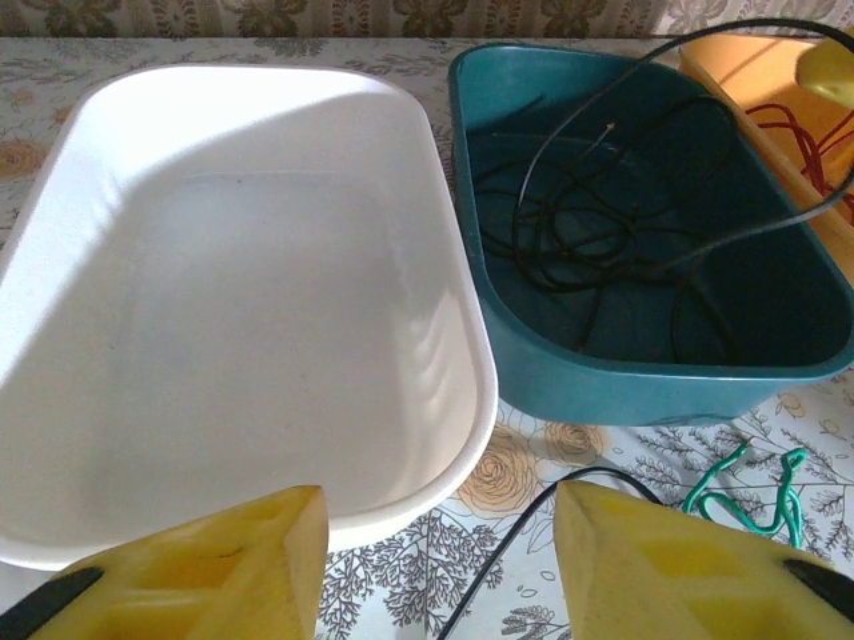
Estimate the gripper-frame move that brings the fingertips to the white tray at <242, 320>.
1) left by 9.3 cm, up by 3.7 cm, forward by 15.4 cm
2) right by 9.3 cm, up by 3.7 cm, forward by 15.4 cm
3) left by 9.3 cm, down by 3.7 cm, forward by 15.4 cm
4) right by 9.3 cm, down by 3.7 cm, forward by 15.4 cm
3
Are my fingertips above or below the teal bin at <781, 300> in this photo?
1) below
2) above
1
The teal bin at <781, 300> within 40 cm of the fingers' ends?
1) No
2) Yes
2
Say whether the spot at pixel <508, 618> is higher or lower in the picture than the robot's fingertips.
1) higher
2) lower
2
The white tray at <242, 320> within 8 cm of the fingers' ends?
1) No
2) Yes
1
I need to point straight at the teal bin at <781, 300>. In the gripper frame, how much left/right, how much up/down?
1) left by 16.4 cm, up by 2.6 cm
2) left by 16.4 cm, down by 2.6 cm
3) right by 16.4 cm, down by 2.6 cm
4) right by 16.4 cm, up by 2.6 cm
3
